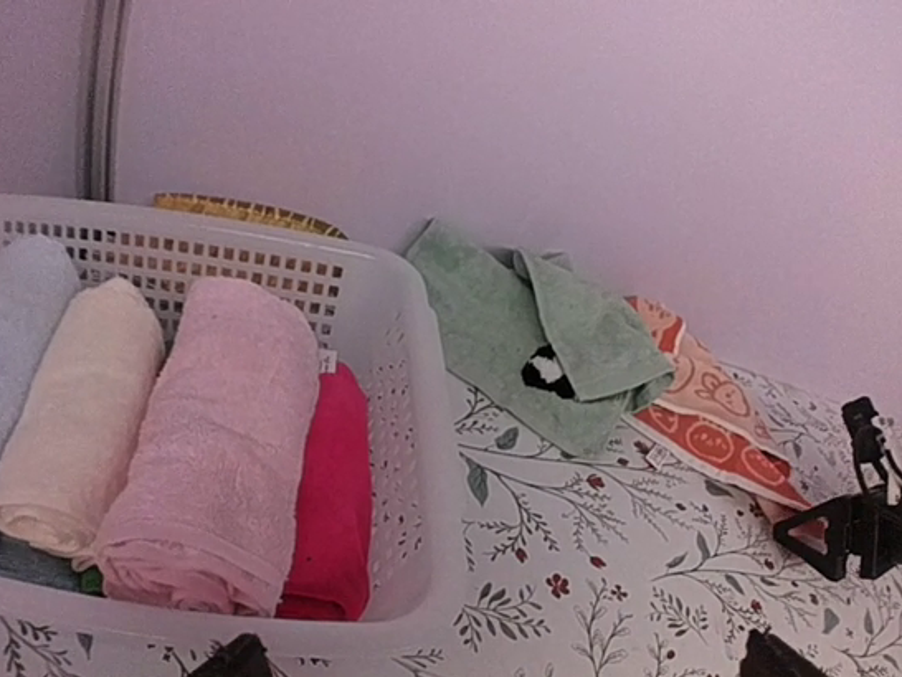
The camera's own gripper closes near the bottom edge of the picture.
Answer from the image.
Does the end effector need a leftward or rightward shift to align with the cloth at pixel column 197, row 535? left
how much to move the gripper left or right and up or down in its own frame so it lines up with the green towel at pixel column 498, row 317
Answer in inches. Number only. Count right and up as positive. (-0.3, -2.9)
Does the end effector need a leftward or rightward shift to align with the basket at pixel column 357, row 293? left
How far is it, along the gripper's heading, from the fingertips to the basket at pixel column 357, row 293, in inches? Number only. 11.3
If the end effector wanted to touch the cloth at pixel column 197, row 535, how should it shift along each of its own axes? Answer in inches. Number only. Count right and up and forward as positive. (-4.0, -1.1, 2.5)
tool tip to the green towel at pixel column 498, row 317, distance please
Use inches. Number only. 16.8
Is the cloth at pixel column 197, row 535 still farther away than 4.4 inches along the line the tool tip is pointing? No
